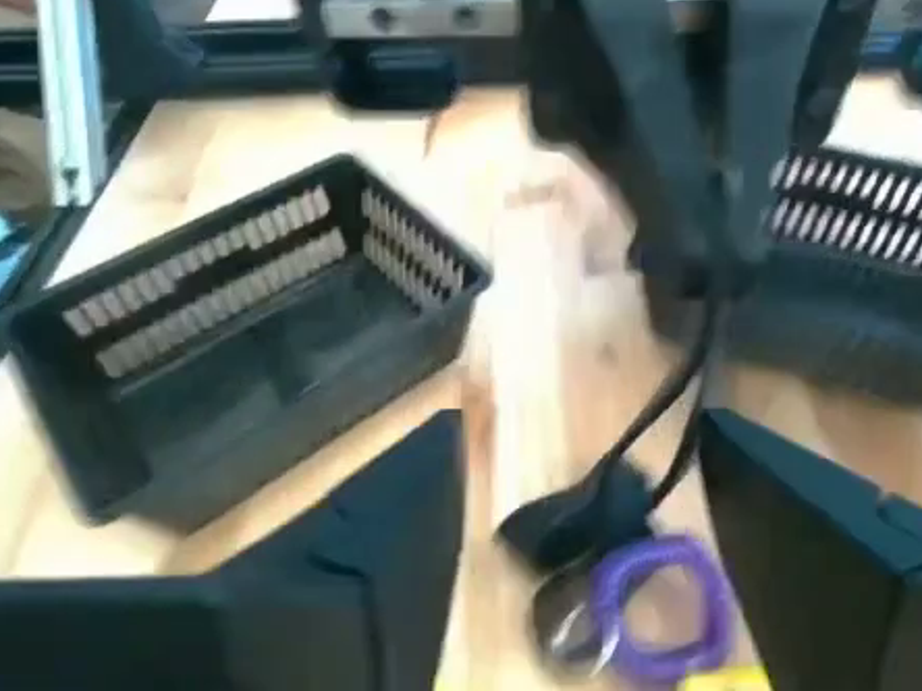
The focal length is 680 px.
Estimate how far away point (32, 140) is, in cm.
72.6
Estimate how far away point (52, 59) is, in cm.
37.3
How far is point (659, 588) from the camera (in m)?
0.235
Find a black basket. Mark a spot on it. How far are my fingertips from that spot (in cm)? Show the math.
Where the fingertips would meet: pixel (599, 430), depth ≈ 10.9 cm
Black basket: pixel (212, 351), depth ≈ 30.3 cm
Ahead = object depth − fingertip depth = 30.3 − 10.9 = 19.4 cm
Right of the fingertips ≈ -15.6 cm
Down from the fingertips ≈ -0.2 cm
Total distance = √(ahead² + right² + down²) = √(19.4² + (-15.6)² + (-0.2)²) = 24.9 cm
